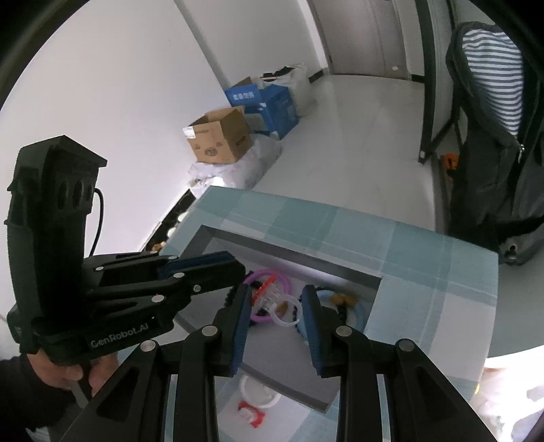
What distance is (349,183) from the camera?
2.673ft

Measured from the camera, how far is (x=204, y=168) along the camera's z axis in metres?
0.95

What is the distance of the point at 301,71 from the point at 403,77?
1195 millimetres

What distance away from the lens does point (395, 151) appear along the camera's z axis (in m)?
0.83

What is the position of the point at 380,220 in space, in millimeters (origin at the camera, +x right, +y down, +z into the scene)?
(115, -17, 216)

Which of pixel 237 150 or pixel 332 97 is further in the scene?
pixel 332 97

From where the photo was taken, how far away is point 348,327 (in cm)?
7.8

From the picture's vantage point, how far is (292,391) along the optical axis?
0.413 feet

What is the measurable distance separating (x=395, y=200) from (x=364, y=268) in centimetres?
64.5

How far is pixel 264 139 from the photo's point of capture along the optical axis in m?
1.01

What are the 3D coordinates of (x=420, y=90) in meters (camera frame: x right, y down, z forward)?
(1.209, -1.239, 1.143)

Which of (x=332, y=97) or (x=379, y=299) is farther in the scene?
(x=332, y=97)

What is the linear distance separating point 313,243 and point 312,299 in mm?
132

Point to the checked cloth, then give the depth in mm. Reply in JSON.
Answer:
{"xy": [425, 272], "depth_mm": 166}

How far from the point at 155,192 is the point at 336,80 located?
1884 millimetres

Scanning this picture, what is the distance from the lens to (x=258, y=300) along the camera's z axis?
182 mm

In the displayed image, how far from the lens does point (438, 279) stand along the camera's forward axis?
156 mm
